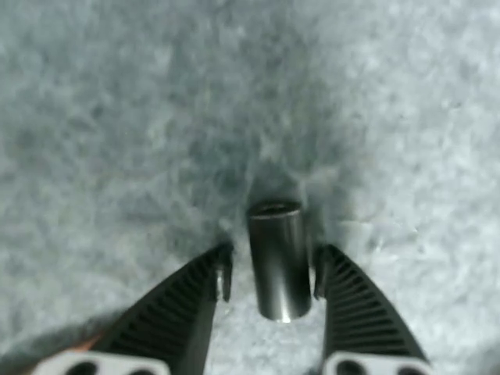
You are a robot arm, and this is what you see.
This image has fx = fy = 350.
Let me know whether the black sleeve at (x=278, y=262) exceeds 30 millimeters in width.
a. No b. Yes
a. No
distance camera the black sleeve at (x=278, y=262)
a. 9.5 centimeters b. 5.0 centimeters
a. 9.5 centimeters
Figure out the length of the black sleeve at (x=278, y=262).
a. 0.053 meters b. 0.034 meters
b. 0.034 meters
